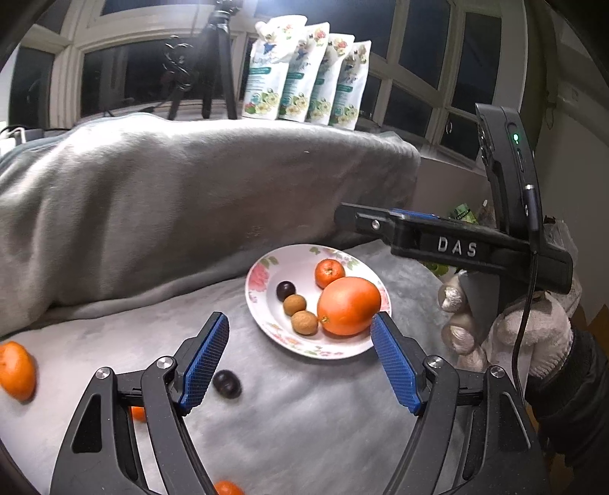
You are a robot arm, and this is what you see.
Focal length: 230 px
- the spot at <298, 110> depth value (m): 0.398
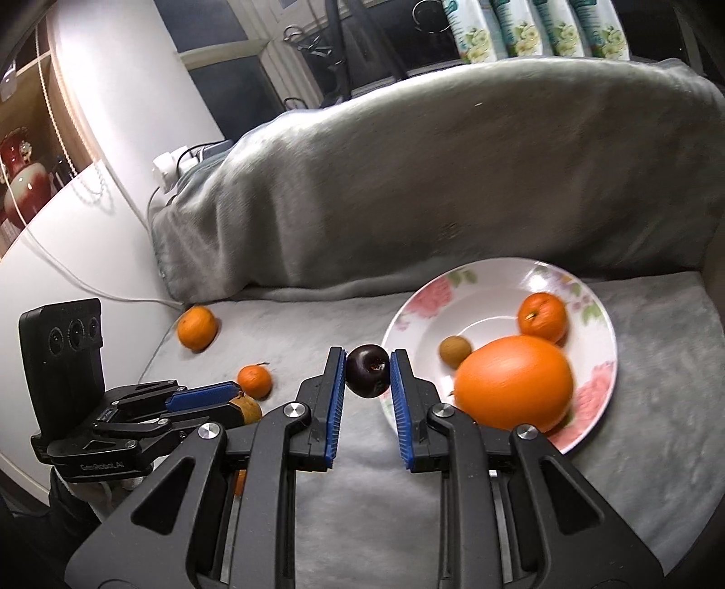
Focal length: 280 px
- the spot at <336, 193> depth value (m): 0.232
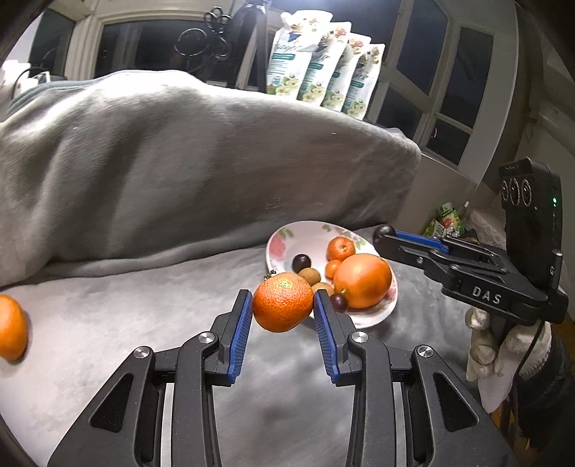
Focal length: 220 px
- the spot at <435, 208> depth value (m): 0.614
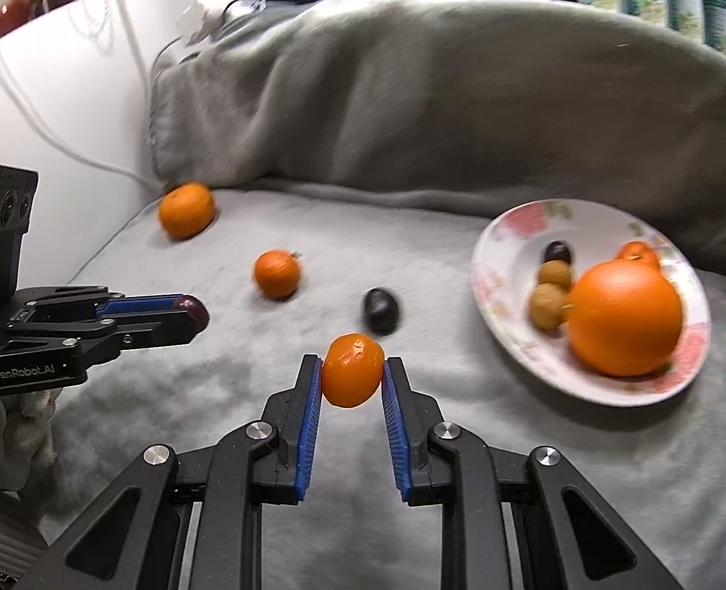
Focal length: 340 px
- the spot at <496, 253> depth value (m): 0.214
